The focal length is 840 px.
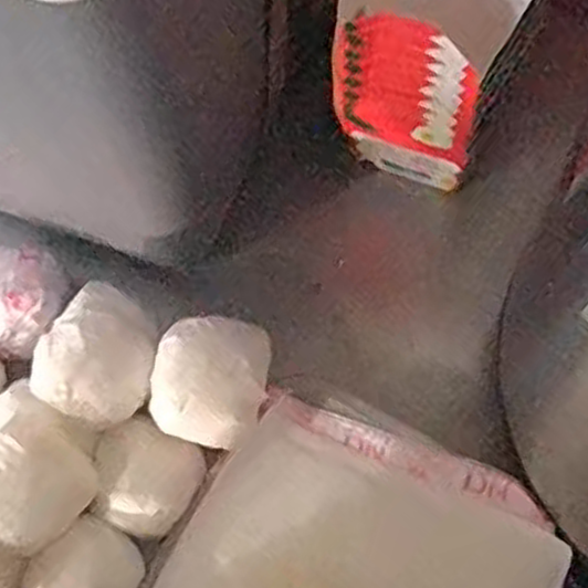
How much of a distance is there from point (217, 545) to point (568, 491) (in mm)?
242

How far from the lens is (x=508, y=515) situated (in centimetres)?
55.4

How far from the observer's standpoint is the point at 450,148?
2.009 feet

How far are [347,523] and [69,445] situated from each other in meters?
0.196

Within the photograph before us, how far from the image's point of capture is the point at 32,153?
0.560m

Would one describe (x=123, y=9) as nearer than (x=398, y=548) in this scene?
Yes

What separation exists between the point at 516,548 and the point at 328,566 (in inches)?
5.04

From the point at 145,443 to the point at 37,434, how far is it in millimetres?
72

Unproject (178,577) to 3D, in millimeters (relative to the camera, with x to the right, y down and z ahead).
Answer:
(-78, 192, 554)

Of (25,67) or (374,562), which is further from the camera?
(374,562)

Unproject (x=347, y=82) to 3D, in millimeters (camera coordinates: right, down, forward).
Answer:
(37, -141, 581)

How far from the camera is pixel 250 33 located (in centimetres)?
54.8

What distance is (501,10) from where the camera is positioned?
599mm

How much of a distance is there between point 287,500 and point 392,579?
9.2 centimetres

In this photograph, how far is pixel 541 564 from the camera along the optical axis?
0.533 meters

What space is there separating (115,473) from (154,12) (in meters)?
0.288

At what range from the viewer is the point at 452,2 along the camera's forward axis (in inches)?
24.30

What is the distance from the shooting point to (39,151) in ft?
1.830

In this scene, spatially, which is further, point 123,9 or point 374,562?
point 374,562

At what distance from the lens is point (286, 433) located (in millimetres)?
602

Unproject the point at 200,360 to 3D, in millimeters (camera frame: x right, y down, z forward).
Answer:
(-60, 44, 546)
